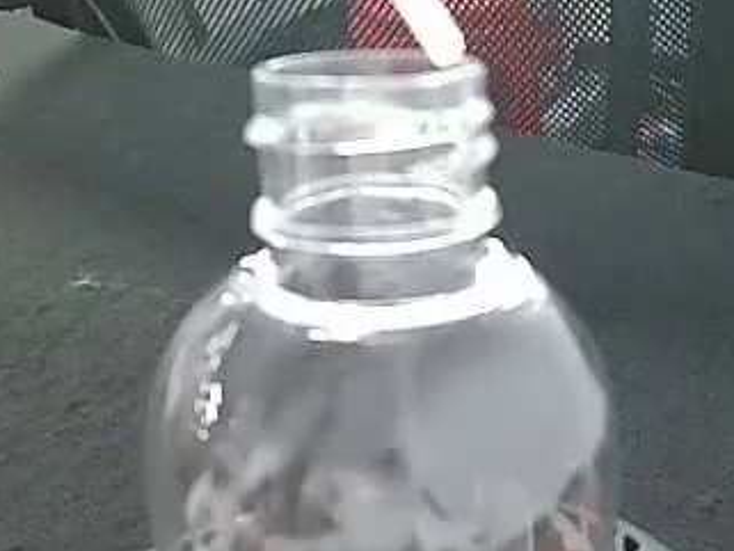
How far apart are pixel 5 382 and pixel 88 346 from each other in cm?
3.5

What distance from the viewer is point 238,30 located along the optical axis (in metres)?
0.806

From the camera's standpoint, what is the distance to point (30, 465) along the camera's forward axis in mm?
389

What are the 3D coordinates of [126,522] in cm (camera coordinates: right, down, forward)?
(-8.2, 8.5, 35.9)

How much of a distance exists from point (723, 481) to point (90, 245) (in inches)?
12.79

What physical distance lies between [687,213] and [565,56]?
184 millimetres

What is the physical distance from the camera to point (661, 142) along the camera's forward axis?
2.084 ft

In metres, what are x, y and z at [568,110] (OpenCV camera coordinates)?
(0.129, -0.105, 0.662)

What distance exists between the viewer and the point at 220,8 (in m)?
0.801

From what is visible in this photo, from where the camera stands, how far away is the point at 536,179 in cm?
53.7

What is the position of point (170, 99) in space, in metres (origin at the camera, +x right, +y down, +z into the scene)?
(-0.122, -0.109, 0.672)

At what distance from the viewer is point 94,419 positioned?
40.8 cm

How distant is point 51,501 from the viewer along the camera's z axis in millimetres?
371

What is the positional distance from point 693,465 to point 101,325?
259 mm

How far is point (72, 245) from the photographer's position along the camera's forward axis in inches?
20.67

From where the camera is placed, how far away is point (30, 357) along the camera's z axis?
1.467 feet
